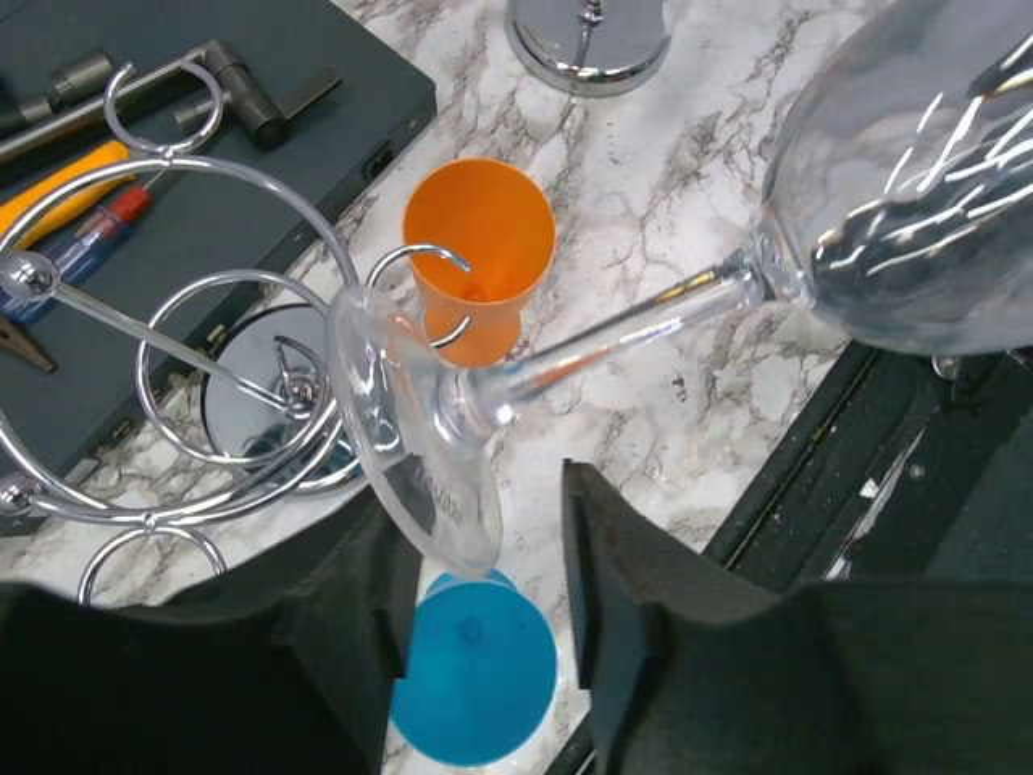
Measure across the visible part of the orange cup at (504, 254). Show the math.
Actual size ≈ 8.1 cm
Edge pixels: (416, 276), (554, 243)
Size in the image = √((554 − 416)² + (276 − 243)²) = 142 px
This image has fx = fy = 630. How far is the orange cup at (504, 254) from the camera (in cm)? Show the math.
Distance = focal length × actual size ÷ size in the image = 630 × 8.1 ÷ 142 = 35.9 cm
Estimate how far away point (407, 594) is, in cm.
12.2
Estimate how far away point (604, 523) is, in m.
0.100
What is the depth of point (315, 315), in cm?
46.9
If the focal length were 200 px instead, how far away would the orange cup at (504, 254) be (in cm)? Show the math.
Distance = focal length × actual size ÷ size in the image = 200 × 8.1 ÷ 142 = 11.4 cm
